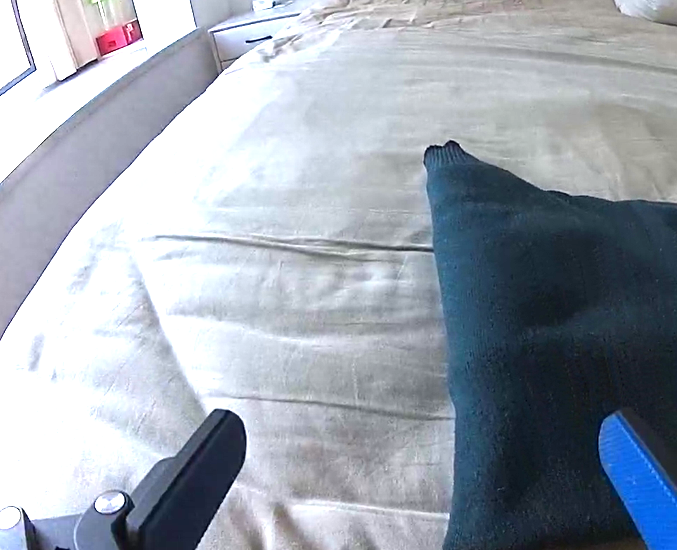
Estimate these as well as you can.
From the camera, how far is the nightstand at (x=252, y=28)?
1.666 meters.

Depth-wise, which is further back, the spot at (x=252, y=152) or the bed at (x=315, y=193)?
The spot at (x=252, y=152).

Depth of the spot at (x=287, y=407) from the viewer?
0.242 meters.

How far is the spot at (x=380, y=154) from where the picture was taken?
0.429 meters.

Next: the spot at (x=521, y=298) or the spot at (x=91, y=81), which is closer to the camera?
The spot at (x=521, y=298).

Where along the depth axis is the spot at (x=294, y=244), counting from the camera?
0.349 meters.

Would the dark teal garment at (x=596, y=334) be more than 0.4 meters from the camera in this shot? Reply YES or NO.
NO.

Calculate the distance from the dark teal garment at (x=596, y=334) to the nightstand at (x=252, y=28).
1.929 meters.

